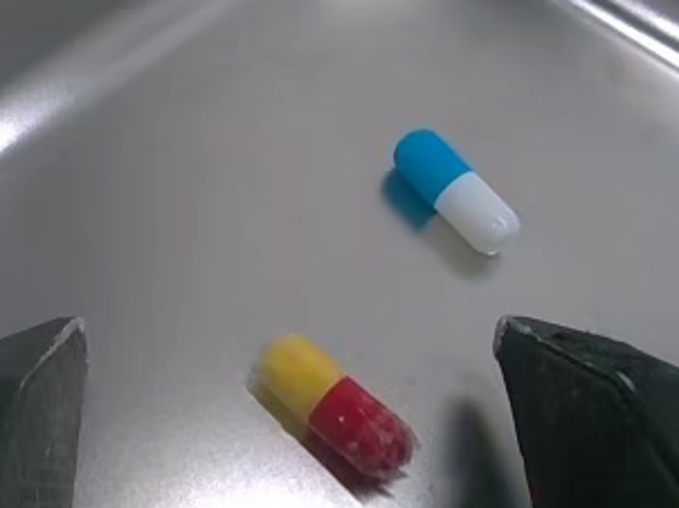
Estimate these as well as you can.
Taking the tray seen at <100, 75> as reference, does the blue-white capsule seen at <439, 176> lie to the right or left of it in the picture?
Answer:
right
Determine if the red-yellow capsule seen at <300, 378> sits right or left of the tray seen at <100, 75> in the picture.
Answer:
right
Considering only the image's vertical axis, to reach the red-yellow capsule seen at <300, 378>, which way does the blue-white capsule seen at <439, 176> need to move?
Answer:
down
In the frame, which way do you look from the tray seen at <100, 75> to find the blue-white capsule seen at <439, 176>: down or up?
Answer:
down
